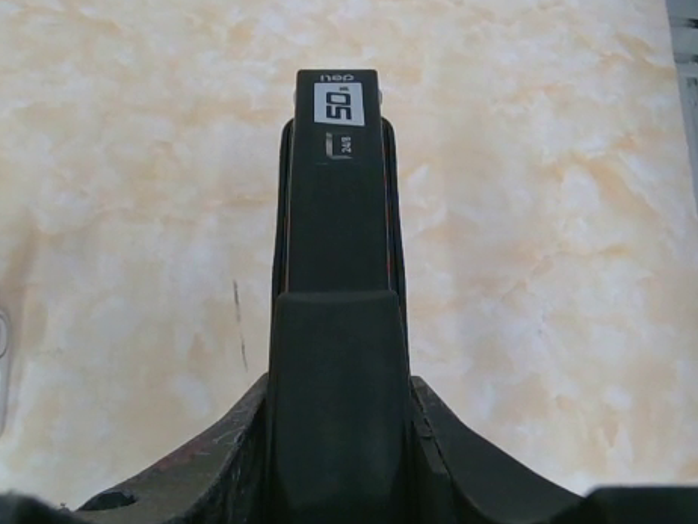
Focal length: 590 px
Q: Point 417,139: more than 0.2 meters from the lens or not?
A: yep
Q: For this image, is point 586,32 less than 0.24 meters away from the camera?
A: nope
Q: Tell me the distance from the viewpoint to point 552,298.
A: 0.331 meters
